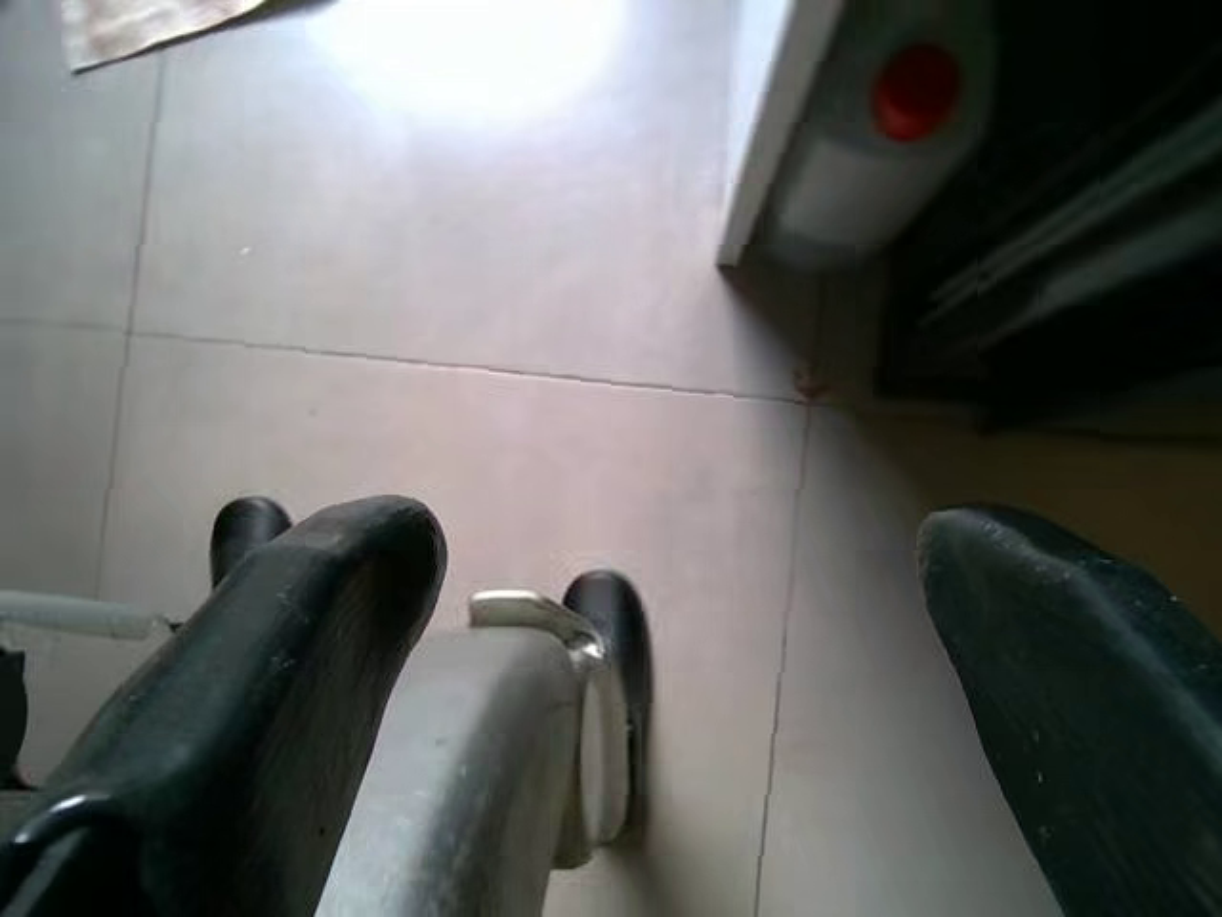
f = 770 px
gripper aperture needed for the red cap seen at (886, 115)?
Answer: About 4.1cm.
How far into the scene is the red cap seen at (886, 115), counting from the camera?
Answer: About 38.0cm.
